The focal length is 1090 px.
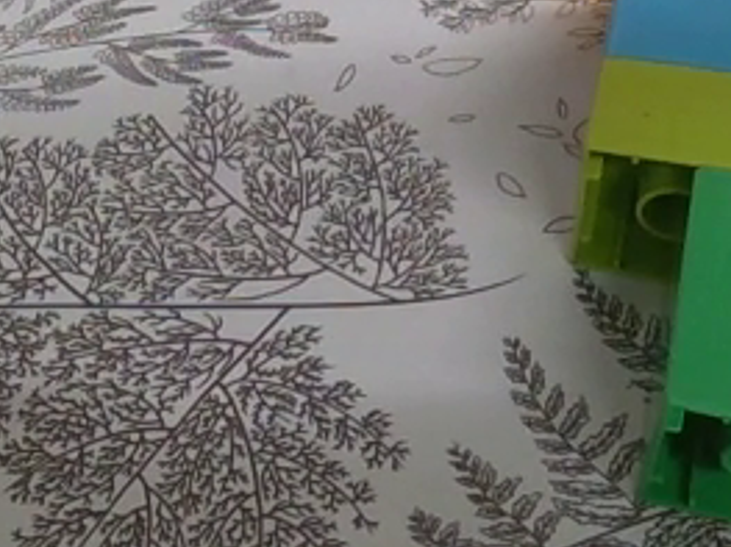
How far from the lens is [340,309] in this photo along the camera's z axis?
18.4 centimetres

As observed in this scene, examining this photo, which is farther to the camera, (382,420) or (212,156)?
(212,156)

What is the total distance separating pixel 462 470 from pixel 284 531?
2.8 cm

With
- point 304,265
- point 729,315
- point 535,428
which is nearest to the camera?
point 729,315

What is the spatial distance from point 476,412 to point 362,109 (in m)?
0.068

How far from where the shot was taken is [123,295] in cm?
18.9

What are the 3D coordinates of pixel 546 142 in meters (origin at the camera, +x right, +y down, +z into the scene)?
(0.033, -0.024, 0.201)

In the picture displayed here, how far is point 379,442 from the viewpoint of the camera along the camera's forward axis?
170mm

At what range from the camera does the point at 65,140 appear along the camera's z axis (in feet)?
0.692

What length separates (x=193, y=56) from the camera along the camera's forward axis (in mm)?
222

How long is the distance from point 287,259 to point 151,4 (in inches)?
3.04

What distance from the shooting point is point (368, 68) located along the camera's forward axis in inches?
8.47

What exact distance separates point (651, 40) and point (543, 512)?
7.4 cm

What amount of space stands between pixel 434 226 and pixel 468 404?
35 mm

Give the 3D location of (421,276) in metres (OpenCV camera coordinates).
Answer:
(0.009, 0.000, 0.187)

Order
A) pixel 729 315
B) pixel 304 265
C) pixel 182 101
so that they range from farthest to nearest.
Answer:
pixel 182 101 > pixel 304 265 > pixel 729 315

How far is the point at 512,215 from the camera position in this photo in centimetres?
19.2

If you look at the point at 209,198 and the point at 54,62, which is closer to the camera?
the point at 209,198

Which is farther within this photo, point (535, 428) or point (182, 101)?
point (182, 101)

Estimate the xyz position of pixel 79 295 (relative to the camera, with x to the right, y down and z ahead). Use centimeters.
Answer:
(-5.1, 0.4, 19.0)

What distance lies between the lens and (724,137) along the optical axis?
0.159 meters

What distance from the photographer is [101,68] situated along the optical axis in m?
0.222

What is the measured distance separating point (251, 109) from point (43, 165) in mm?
42
